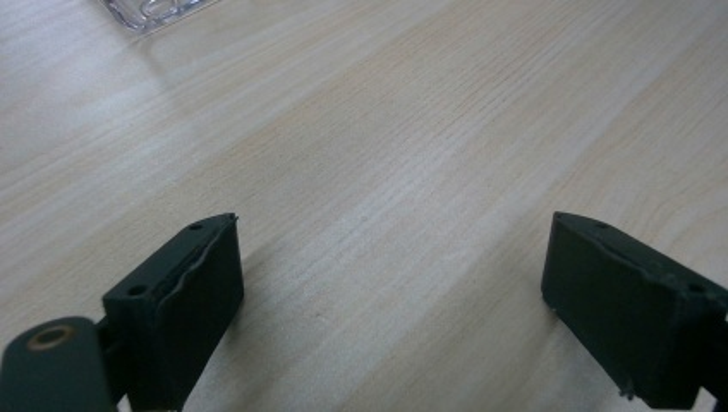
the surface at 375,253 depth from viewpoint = 11.0 centimeters
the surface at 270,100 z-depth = 13.7 centimeters
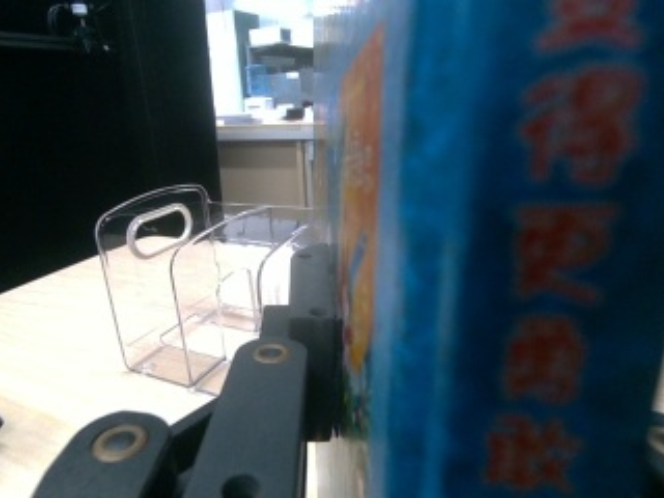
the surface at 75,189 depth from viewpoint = 149.0 centimeters
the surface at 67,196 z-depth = 146.5 centimeters
